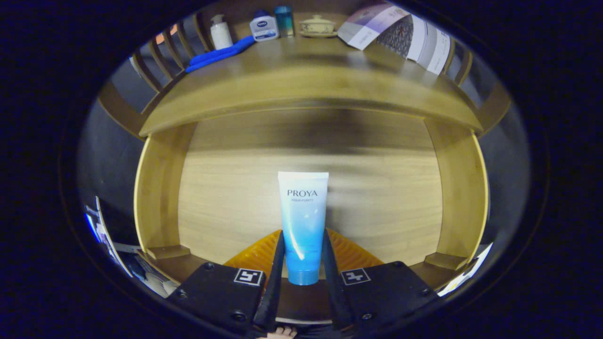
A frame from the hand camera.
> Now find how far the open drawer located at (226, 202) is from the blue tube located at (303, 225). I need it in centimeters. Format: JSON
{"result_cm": 13.5}
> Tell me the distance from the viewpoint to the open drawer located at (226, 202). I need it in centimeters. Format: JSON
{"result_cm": 19.4}
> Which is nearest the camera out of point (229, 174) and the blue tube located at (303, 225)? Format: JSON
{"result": "blue tube located at (303, 225)"}
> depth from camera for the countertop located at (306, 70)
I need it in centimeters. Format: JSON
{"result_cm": 12.8}
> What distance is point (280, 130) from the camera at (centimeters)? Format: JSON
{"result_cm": 22.4}
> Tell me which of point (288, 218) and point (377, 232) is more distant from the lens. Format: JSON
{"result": "point (377, 232)"}
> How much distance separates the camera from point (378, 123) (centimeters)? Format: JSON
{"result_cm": 21.9}
